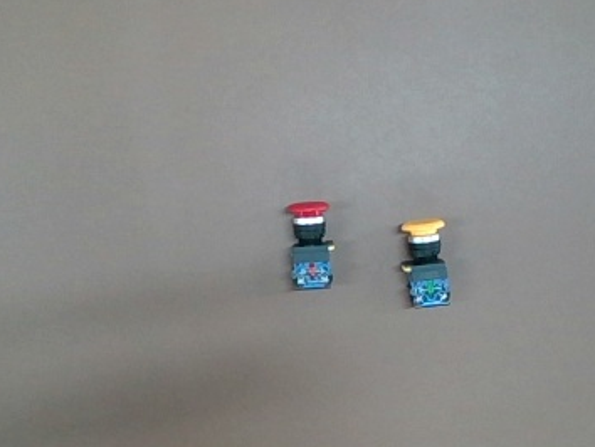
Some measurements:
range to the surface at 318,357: 61.6 centimetres
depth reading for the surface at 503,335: 60.9 centimetres
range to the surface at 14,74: 60.9 centimetres
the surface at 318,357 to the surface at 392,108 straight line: 24.3 centimetres
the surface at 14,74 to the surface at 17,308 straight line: 21.8 centimetres
